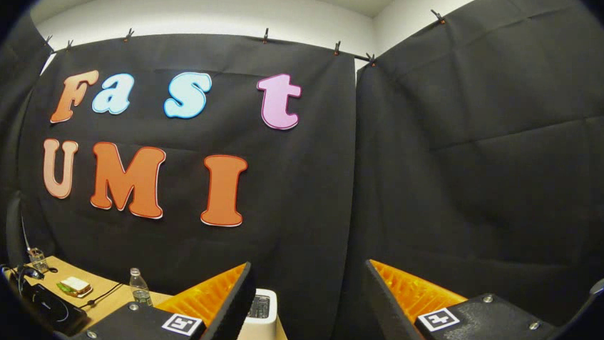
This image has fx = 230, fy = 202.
How far would I have to move to get from the spot at 361,50 to the spot at 261,318 in a straight line in cm? Leave out the unit.
200.7
How far off is the spot at 134,40 from whoever took this picture in cm? Leave out the unit.
63.5
depth from camera for the spot at 209,125
Report lengths in cm. Leave out the unit.
70.7
From the camera's viewpoint, is the spot at 459,110 closer in than the spot at 143,132?
yes
I'd like the distance from the camera to the spot at 183,118. Report lengths in cm. Leave out the unit.
68.7
How far is the spot at 261,318 from where the picture was taken in cm? Leave out the unit.
42.5
